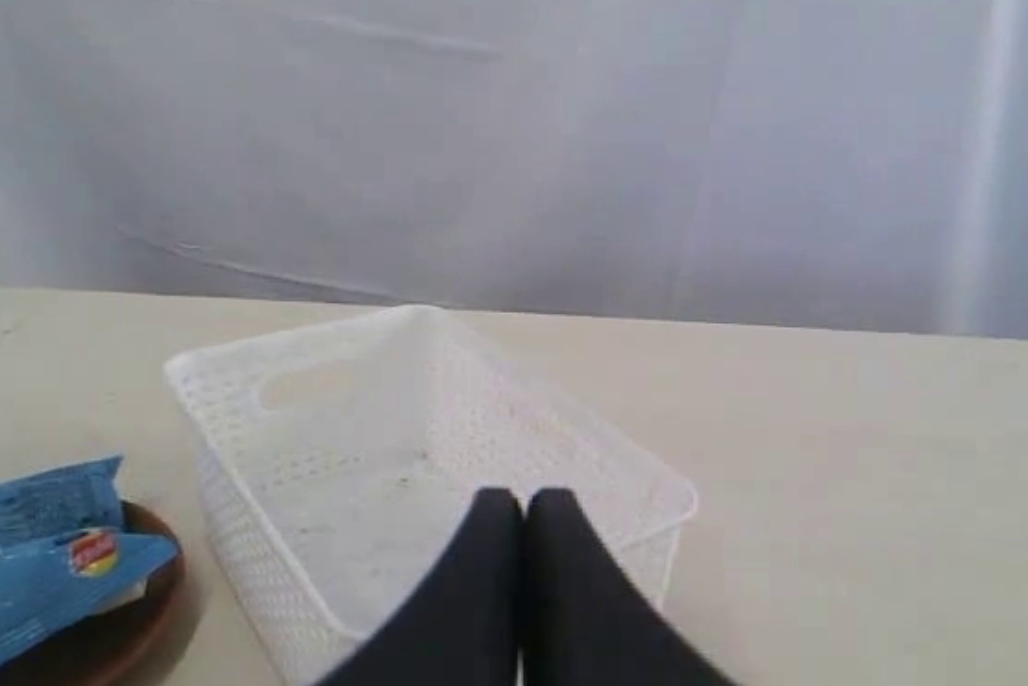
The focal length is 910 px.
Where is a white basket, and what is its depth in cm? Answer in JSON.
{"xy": [352, 433], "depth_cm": 49.9}
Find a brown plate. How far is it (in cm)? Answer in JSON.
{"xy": [82, 661], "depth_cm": 36.9}
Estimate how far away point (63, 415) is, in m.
0.549
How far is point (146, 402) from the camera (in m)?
0.566
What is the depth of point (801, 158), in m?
0.890
